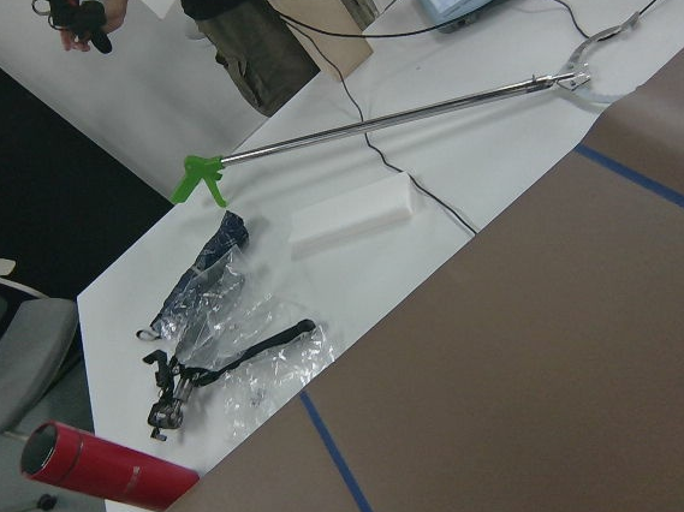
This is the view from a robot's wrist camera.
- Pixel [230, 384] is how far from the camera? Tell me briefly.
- Looks like 26.8 inches.
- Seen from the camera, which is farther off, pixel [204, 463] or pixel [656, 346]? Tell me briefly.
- That would be pixel [204, 463].
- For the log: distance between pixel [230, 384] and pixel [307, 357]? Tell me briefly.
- It comes to 4.4 inches.
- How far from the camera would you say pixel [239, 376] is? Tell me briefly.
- Depth: 26.7 inches.
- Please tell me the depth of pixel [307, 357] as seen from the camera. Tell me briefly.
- Looks like 25.1 inches.
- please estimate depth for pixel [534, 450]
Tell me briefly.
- Pixel [534, 450] sits about 13.8 inches away.
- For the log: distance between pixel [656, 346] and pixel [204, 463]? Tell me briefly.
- Just about 19.8 inches.
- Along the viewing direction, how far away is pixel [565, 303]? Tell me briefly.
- Close to 14.9 inches.
